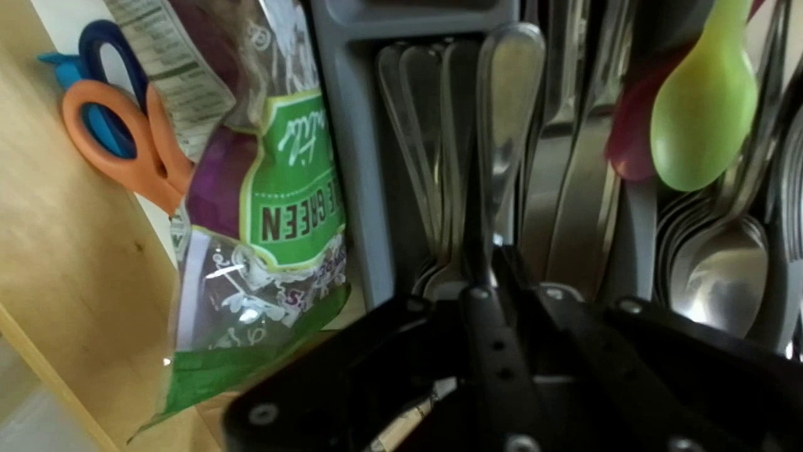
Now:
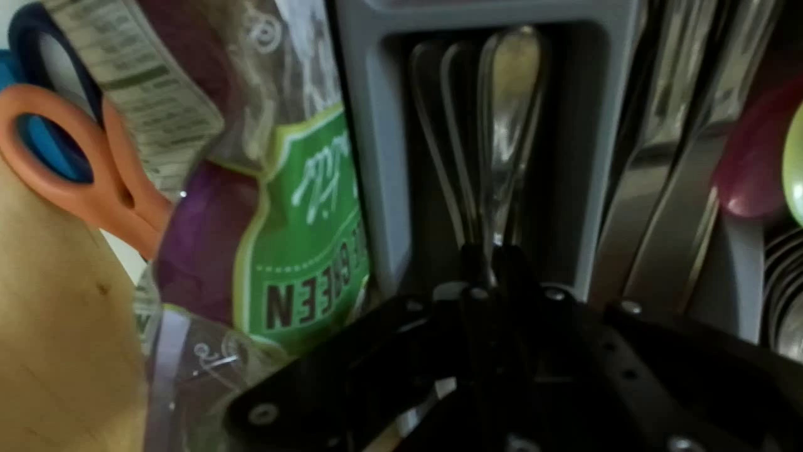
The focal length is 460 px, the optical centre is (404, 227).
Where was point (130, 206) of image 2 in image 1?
[164, 176]
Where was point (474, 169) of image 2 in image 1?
[427, 144]
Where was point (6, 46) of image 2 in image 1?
[77, 52]
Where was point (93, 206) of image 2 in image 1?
[135, 176]
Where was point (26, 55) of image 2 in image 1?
[90, 59]
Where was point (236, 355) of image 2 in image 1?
[242, 264]
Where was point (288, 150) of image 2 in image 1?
[275, 113]
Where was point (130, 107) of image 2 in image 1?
[170, 92]
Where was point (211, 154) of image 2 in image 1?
[226, 121]
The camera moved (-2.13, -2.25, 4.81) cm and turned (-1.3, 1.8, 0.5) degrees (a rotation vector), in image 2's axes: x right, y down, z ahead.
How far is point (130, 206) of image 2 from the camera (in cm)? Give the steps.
In image 1: (164, 176)
Lens distortion: small
Corrected for the turn = (164, 176) rotated by (1.3, -1.8, -0.5) degrees = (144, 167)
Parallax in y = 167 − 206 = -39 px
Pixels from centre = 167 − 227 = -60 px
Depth = (focal length × move down − pixels from centre × move ahead) ÷ parallax = (460 × (-2.25) − (-60) × 4.81) ÷ (-39) = (-1035 − (-288.6)) ÷ (-39) = -746.4 ÷ (-39) = 19.1 cm
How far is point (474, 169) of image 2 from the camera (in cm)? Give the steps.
In image 1: (427, 144)
Lens distortion: small
Corrected for the turn = (427, 144) rotated by (1.3, -1.8, -0.5) degrees = (412, 133)
Parallax in x = 412 − 474 = -62 px
Pixels from centre = 412 − 404 = 8 px
Depth = (focal length × move right − pixels from centre × move ahead) ÷ parallax = (460 × (-2.13) − 8 × 4.81) ÷ (-62) = (-979.8 − 38.48) ÷ (-62) = -1018.28 ÷ (-62) = 16.4 cm
